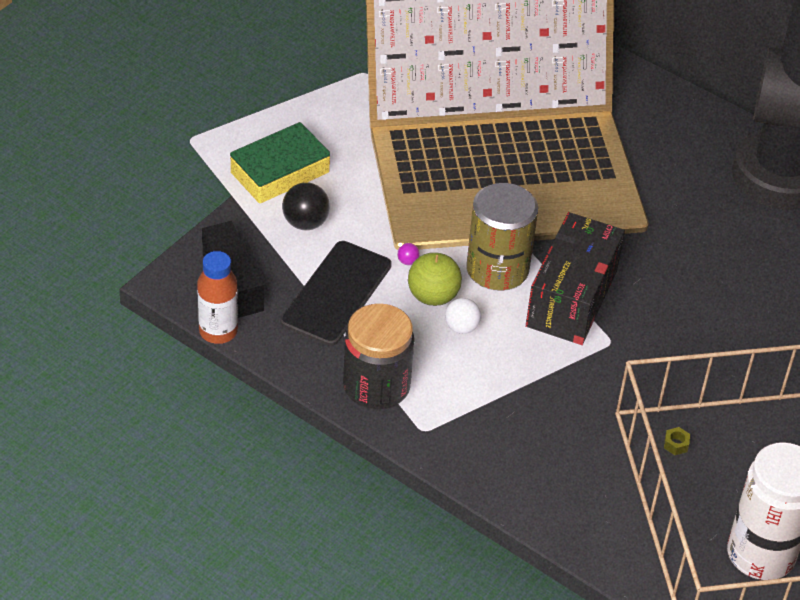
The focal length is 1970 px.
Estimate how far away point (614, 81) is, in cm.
254.9
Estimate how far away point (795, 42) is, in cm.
226.6
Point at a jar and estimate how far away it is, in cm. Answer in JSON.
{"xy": [378, 356], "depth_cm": 209.2}
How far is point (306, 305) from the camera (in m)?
2.247
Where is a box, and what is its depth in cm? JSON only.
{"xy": [574, 278], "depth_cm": 221.1}
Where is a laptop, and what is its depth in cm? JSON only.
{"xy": [495, 113], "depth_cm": 246.7}
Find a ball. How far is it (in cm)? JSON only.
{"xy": [408, 253], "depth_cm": 228.9}
